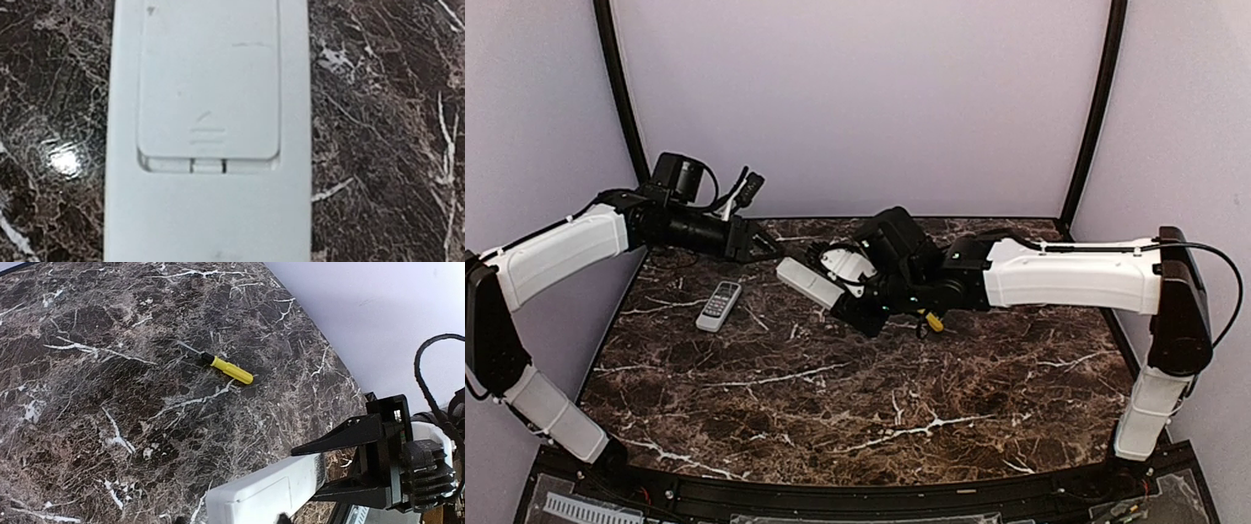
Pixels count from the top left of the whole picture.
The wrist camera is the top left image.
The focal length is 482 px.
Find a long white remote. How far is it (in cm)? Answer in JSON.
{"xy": [208, 255], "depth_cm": 7.8}
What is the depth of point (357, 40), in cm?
35.6
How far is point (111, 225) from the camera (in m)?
0.08
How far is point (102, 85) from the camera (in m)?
0.30
